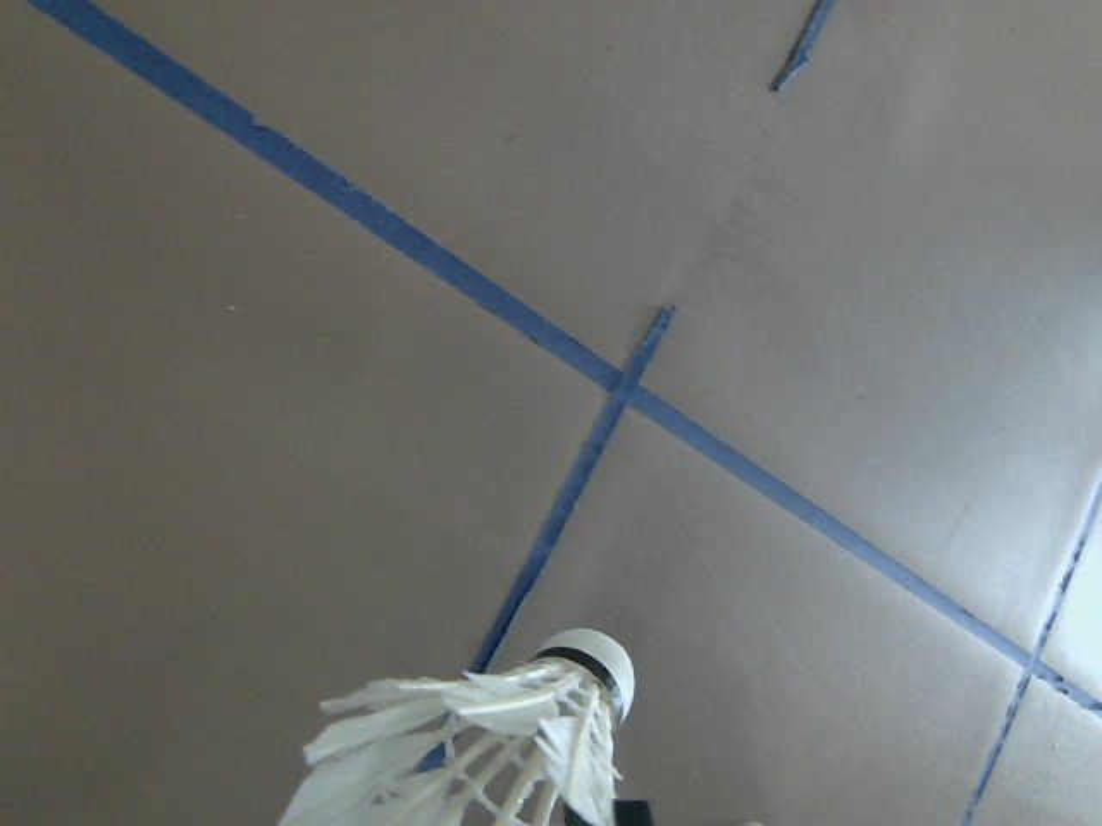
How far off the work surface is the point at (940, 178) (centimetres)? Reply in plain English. It's 0.0 cm up.
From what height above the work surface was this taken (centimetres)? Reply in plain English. It's 26.6 cm up.
